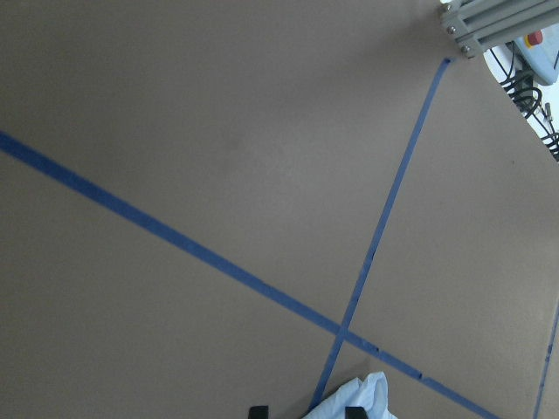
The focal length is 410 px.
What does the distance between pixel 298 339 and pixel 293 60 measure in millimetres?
203

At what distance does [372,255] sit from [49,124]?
245 mm

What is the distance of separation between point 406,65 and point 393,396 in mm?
283

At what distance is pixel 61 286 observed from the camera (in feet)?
0.696

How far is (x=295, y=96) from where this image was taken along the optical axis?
296 millimetres

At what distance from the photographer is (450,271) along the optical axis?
1.199ft

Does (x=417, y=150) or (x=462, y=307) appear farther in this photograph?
(x=462, y=307)

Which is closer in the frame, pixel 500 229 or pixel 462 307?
pixel 462 307

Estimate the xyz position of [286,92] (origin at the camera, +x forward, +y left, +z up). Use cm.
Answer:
(29.2, -0.4, 8.6)

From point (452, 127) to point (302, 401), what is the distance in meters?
0.266

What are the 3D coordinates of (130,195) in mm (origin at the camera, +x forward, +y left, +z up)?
(231, 85, 9)

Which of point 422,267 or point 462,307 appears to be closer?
point 422,267

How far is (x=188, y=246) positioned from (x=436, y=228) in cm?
22.1

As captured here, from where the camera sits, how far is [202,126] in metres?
0.256

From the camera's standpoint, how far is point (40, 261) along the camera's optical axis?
207 mm

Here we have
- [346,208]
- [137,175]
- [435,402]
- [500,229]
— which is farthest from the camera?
[500,229]

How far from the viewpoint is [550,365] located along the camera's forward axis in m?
0.452

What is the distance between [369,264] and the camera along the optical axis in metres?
0.332

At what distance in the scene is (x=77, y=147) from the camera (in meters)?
0.216

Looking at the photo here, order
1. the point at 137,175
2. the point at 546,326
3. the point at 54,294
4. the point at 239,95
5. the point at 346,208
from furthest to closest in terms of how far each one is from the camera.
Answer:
the point at 546,326, the point at 346,208, the point at 239,95, the point at 137,175, the point at 54,294

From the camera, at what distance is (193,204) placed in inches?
9.91

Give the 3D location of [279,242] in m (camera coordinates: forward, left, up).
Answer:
(0.288, 0.001, -0.022)

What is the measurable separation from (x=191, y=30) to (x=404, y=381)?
323 millimetres
